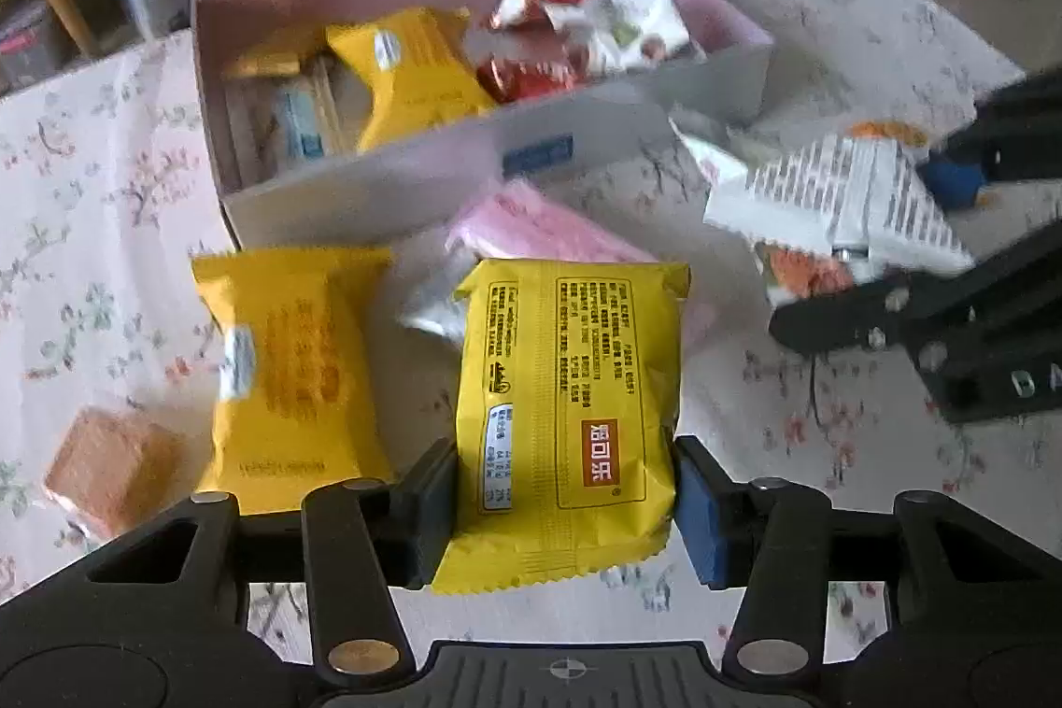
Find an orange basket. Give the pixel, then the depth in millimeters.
I don't see an orange basket.
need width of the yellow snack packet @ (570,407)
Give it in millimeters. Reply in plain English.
The yellow snack packet @ (570,407) has a width of 44mm.
